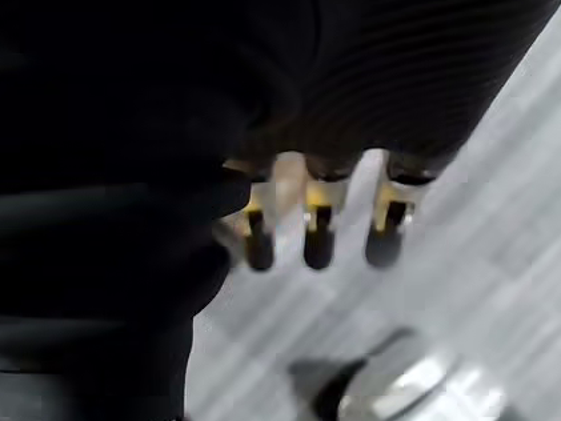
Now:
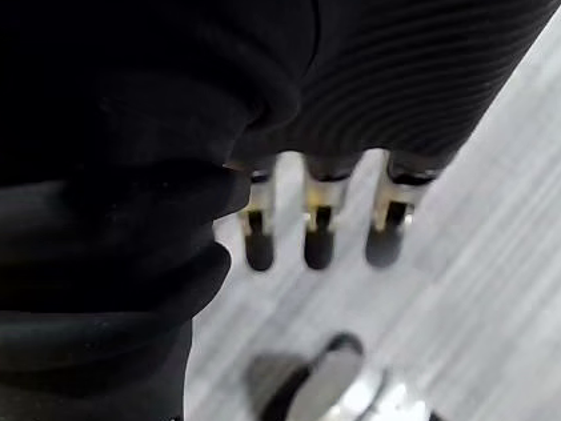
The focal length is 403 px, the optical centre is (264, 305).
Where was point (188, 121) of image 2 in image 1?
on the gripper
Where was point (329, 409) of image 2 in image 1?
[397, 383]
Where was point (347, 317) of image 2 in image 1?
[414, 309]
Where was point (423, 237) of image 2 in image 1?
[503, 231]
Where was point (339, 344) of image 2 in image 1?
[404, 333]
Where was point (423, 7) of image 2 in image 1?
on the gripper
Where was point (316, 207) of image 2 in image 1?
on the gripper
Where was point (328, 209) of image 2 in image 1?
on the gripper
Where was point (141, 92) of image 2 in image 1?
on the gripper
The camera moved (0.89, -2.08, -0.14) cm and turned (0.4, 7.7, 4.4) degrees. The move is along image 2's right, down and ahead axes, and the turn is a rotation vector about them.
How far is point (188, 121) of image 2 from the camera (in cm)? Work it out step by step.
In image 1: it moves with the camera, so can't triangulate
Estimated depth ≈ 5.5 cm
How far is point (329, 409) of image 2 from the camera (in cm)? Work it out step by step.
In image 1: (397, 383)
Lens distortion: small
Without the rotation = (397, 383) rotated by (-0.4, -7.7, -4.4) degrees = (345, 375)
Shift in y = 375 - 409 = -34 px
Pixels from centre = 375 - 305 = 70 px
Depth = (focal length × move down - pixels from centre × move ahead) / shift = (403 × (-2.08) - 70 × (-0.14)) / (-34) = (-838.24 - (-9.8)) / (-34) = -828.44 / (-34) = 24.4 cm
